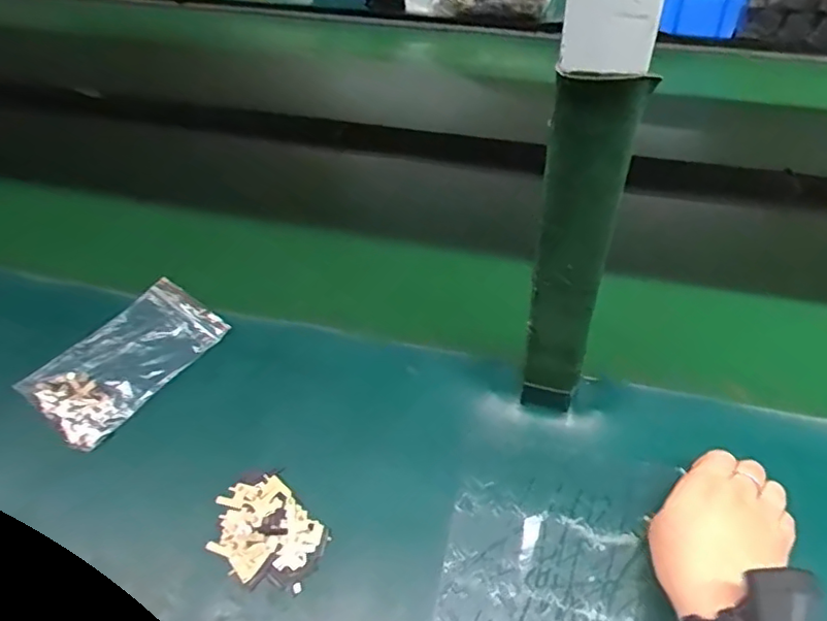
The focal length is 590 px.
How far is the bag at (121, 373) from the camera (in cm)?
48.8
